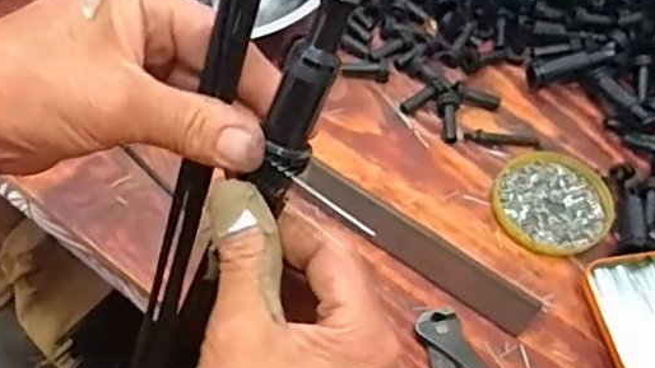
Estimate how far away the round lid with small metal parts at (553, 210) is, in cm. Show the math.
Edges: (490, 204), (615, 204)
Real span ≈ 9.1 cm
Span in the image = 615 - 490 = 125 px
Focal length ≈ 710 px
Distance from the camera = focal length × real span / span in the image = 710 × 9.1 / 125 = 51.7 cm
